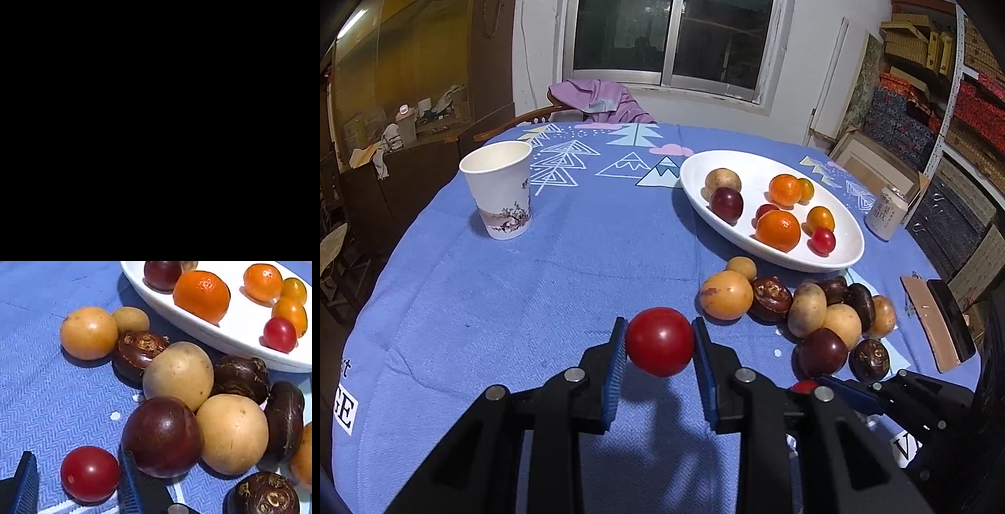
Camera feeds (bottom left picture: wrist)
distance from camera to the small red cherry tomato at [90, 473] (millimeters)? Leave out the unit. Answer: 110
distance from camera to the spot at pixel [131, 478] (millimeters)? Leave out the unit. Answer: 102
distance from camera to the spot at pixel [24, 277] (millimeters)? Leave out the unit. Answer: 261
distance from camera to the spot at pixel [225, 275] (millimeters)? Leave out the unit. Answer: 326
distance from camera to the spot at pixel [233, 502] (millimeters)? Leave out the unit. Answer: 127
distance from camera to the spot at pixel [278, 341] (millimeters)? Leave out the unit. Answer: 211
